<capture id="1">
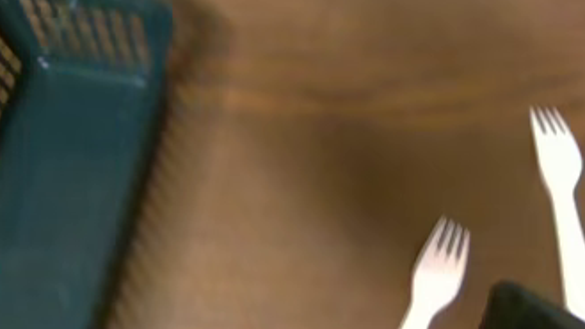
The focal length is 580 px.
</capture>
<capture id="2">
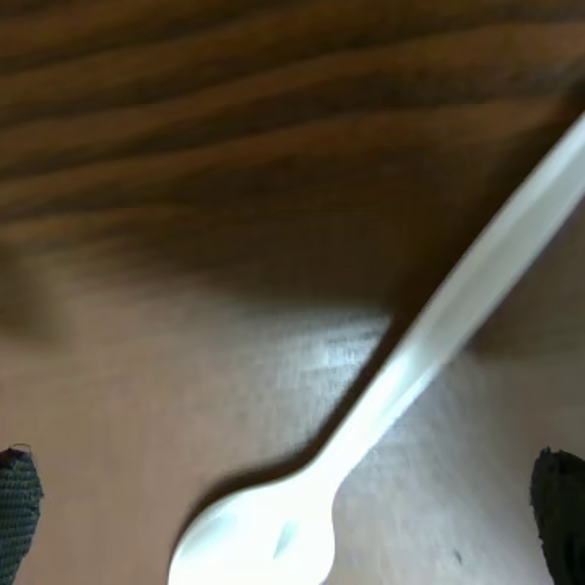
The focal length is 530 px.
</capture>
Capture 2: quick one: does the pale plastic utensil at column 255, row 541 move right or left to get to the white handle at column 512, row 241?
right
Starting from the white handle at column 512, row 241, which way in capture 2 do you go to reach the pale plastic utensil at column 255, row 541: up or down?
down
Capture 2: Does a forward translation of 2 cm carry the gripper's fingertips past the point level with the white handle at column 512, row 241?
no
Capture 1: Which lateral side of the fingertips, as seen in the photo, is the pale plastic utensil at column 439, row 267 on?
right
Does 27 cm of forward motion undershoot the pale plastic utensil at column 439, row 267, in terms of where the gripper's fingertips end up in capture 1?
no
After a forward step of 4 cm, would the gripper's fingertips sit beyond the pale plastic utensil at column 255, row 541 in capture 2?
yes
